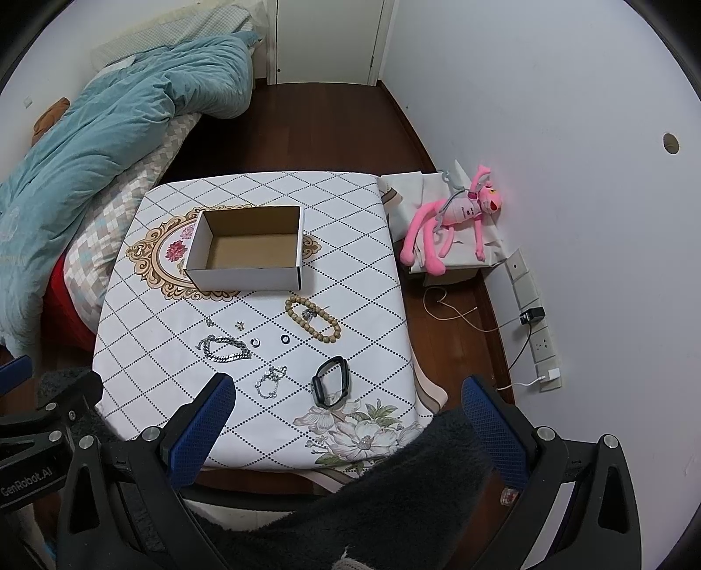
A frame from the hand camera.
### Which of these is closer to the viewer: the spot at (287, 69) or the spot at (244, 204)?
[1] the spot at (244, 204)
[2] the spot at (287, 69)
1

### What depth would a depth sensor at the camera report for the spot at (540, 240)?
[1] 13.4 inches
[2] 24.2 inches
2

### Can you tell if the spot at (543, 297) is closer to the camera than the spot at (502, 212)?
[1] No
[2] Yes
2

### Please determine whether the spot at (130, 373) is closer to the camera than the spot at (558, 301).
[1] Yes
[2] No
1

